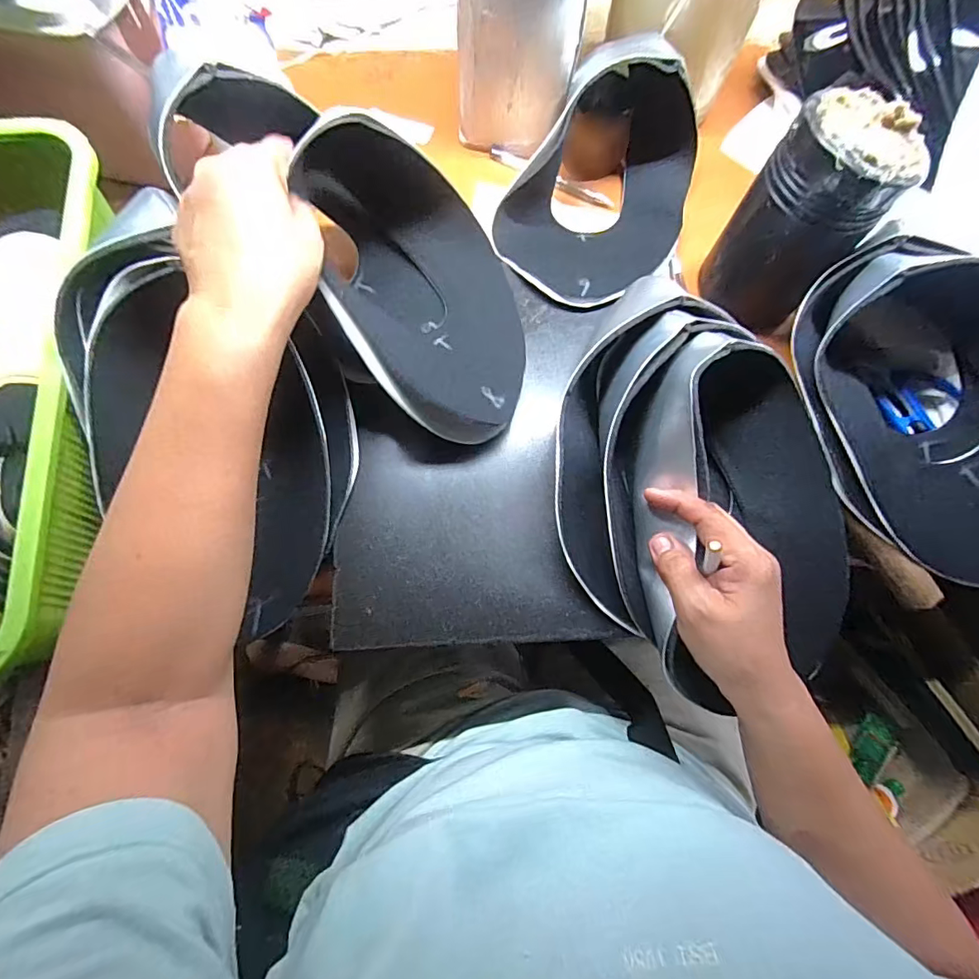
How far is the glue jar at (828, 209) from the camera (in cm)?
40.6
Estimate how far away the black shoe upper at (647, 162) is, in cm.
43.1
